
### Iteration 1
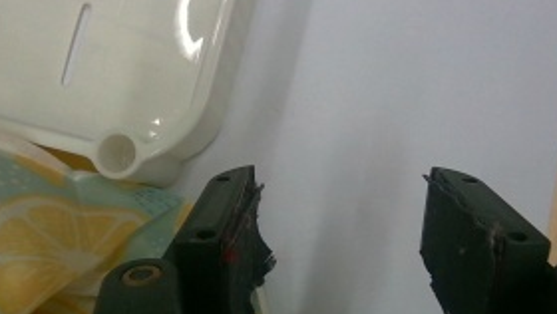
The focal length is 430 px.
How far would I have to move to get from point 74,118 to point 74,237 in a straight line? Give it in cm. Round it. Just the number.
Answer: 7
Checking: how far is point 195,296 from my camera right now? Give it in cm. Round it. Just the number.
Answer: 8

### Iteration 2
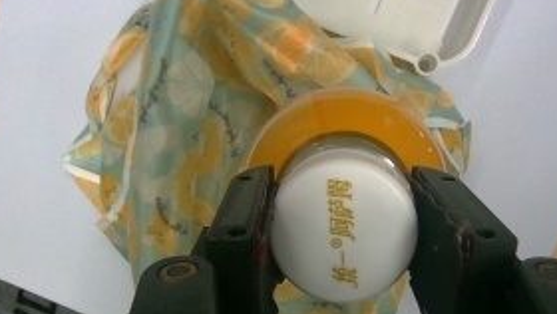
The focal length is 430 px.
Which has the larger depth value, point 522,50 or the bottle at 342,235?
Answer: point 522,50
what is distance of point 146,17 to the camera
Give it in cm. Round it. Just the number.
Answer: 33
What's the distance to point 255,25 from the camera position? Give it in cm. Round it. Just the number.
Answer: 24
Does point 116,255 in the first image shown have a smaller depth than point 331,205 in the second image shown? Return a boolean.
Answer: False

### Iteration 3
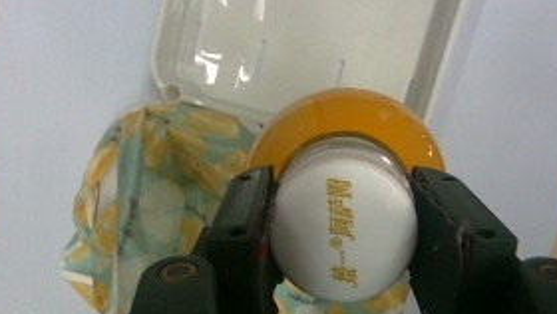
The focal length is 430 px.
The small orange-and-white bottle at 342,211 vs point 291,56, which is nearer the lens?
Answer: small orange-and-white bottle at 342,211
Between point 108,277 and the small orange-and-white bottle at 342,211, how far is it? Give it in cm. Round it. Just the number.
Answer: 30
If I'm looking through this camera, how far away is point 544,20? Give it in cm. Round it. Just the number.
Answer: 31

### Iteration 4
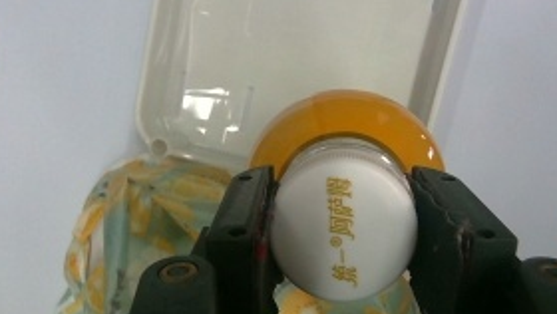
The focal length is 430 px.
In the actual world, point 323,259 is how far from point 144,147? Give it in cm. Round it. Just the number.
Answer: 30
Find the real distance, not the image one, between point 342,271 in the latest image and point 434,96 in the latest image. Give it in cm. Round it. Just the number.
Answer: 25
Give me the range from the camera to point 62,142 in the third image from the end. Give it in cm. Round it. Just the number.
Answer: 39
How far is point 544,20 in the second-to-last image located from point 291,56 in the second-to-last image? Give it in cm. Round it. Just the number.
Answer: 19
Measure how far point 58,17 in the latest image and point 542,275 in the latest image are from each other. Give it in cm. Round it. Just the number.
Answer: 39
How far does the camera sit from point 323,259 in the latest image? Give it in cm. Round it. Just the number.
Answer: 9
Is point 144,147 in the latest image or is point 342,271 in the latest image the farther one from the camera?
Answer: point 144,147 in the latest image
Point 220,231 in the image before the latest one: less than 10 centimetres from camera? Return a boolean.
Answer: True
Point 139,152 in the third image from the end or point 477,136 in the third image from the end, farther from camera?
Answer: point 477,136 in the third image from the end
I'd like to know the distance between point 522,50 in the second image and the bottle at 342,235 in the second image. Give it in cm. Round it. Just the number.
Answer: 29
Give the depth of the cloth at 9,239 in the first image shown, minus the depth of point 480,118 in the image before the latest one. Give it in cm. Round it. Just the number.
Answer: -21
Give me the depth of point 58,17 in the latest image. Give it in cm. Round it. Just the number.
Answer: 37
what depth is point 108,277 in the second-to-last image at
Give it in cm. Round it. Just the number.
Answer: 34
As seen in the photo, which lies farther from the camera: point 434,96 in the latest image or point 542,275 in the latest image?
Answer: point 434,96 in the latest image
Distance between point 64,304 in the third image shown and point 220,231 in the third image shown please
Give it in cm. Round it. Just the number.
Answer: 40
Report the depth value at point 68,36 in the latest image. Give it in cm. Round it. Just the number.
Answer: 37
